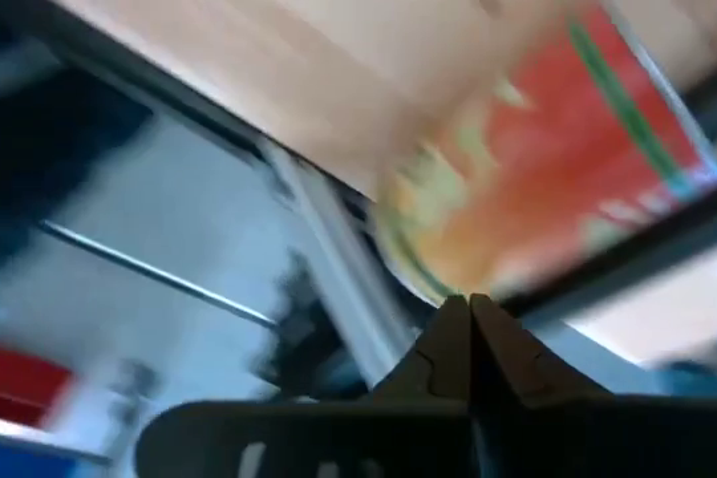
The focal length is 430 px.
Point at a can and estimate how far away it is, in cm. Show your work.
Position in the image: (567, 157)
Edges: (388, 265), (667, 84)
Span in the image = sqrt((667 - 388)^2 + (265 - 84)^2) = 333 px
Physical span: about 10.3 cm
Distance = focal length * physical span / span in the image = 430 * 10.3 / 333 = 13.3 cm
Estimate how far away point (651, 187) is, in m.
0.121
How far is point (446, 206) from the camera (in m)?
0.149
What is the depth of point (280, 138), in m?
0.196
